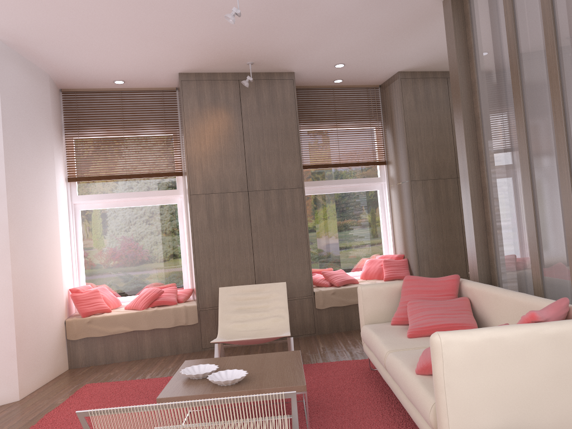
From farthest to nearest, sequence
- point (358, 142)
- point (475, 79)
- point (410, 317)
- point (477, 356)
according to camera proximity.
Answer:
point (358, 142), point (475, 79), point (410, 317), point (477, 356)

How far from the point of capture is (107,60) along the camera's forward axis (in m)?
5.23

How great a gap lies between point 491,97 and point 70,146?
4.75m

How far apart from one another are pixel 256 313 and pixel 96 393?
5.26 ft

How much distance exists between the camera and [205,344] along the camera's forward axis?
569cm

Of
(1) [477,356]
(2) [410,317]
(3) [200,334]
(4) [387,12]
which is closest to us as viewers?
(1) [477,356]

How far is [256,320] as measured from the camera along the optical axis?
16.1 ft

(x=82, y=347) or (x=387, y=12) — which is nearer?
(x=387, y=12)

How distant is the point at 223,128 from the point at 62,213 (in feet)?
6.83

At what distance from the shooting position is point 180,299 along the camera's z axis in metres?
5.90

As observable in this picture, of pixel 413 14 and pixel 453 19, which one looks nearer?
pixel 453 19

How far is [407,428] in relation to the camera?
3.01 m

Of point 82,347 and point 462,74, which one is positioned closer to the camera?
point 462,74

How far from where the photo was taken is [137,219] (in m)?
6.29

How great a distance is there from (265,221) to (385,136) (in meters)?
2.29

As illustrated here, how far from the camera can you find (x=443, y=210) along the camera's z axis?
6498 mm

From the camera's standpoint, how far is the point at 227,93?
592cm

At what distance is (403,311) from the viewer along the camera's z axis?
3995 millimetres

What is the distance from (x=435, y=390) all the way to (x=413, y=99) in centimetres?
498

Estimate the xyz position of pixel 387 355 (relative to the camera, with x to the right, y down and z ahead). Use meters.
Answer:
(0.66, 0.91, 3.21)

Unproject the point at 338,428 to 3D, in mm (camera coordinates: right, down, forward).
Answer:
(325, 1331, 3078)

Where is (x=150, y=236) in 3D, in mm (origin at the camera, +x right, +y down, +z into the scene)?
(-1726, 281, 6313)

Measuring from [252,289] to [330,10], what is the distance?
2.79 metres
